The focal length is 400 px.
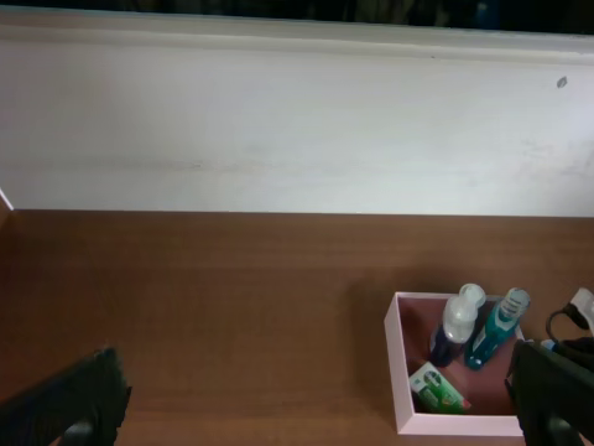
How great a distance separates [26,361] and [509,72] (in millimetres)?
904

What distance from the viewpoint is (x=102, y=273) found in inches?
30.44

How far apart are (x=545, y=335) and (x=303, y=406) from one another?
0.450 meters

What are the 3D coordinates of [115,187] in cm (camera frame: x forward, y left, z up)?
(84.1, 36.7, 7.2)

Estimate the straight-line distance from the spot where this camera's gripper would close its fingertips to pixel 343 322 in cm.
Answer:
63.2

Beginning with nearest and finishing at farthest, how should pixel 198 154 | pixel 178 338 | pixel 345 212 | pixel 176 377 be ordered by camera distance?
1. pixel 176 377
2. pixel 178 338
3. pixel 198 154
4. pixel 345 212

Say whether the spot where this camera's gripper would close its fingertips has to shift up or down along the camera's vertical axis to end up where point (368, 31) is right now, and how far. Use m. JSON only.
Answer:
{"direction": "up", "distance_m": 0.329}

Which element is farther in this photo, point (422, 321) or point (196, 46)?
point (422, 321)

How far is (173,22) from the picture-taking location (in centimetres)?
60.6

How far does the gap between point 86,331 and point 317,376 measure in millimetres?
394

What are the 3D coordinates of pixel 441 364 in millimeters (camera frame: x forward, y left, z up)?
(646, -239, -234)

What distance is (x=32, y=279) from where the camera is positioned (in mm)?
764

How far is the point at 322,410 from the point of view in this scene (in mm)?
604

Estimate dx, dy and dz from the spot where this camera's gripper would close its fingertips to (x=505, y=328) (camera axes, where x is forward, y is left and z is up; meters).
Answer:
(0.461, -0.295, -0.118)

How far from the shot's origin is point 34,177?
0.826 m

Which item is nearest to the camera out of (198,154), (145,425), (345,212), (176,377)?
(145,425)

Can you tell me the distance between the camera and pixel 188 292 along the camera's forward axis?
2.448 ft

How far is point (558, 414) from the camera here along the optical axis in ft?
0.246

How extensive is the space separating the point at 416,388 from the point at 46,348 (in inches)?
23.36

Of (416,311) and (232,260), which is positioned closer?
(416,311)

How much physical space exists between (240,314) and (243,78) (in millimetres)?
399

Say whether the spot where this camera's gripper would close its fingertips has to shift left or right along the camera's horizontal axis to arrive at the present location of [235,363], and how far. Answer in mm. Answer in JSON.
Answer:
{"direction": "left", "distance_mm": 103}

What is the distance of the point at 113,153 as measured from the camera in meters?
0.778

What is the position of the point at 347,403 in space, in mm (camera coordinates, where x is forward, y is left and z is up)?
(611, -78, -277)

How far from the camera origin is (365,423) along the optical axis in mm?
592

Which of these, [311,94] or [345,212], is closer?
[311,94]

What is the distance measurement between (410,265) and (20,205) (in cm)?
82.4
